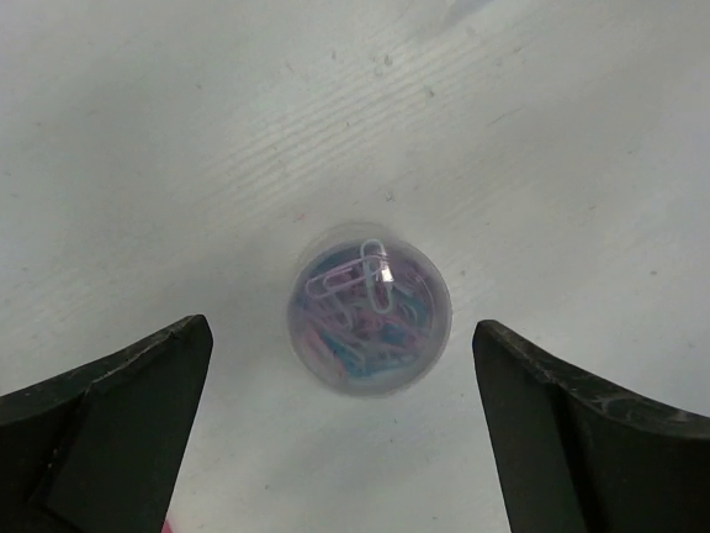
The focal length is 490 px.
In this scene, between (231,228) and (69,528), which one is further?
(231,228)

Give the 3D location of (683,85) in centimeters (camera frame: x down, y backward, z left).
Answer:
(-8.0, -21.4, -14.6)

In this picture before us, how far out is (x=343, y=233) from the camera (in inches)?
8.52

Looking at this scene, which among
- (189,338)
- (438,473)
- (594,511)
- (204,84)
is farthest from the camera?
(438,473)

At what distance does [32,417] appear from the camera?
7.3cm

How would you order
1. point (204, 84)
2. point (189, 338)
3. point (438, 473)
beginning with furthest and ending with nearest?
1. point (438, 473)
2. point (204, 84)
3. point (189, 338)

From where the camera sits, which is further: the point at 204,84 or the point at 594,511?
the point at 204,84

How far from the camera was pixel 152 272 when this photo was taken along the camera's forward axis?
213 mm

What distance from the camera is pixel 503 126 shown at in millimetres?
212

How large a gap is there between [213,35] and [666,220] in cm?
21.8

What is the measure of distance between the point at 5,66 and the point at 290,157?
11.9 cm

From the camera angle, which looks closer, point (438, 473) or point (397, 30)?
point (397, 30)

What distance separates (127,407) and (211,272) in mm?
121

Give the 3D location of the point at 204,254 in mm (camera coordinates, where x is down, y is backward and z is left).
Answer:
(-5, -214, 67)

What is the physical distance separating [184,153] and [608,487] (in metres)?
0.19

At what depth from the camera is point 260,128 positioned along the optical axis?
206 millimetres

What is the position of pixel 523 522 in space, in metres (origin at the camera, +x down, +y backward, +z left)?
(0.056, -0.105, -0.037)

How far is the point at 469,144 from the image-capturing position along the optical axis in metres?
0.21

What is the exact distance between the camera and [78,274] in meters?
0.21

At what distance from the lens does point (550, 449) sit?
0.09 metres

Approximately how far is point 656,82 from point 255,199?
18.4 centimetres

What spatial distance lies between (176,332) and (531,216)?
0.534ft

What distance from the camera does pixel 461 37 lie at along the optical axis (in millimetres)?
205
